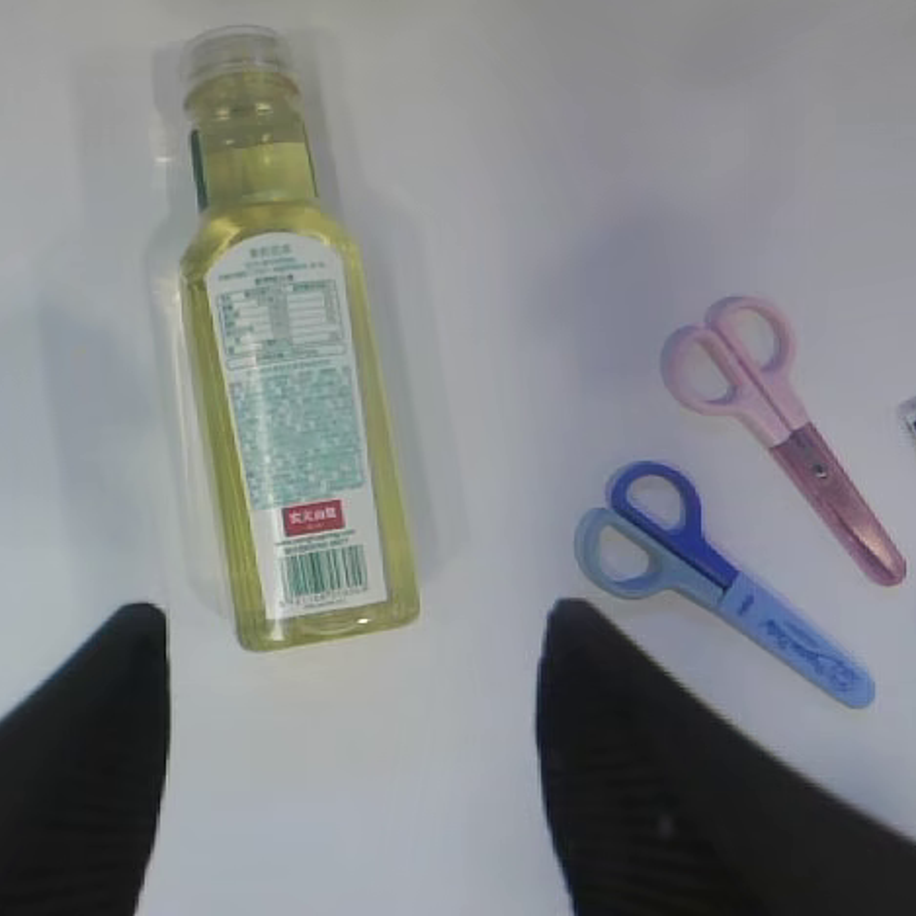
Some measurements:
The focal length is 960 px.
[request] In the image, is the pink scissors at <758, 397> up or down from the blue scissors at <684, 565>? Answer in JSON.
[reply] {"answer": "up"}
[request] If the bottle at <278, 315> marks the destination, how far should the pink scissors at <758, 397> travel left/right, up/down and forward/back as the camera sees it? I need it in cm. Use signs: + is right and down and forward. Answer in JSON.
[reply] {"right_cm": -18, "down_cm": -2, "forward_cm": -7}
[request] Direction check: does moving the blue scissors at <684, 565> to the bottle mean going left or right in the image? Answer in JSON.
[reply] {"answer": "left"}
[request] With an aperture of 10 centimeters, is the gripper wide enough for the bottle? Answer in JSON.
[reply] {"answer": true}
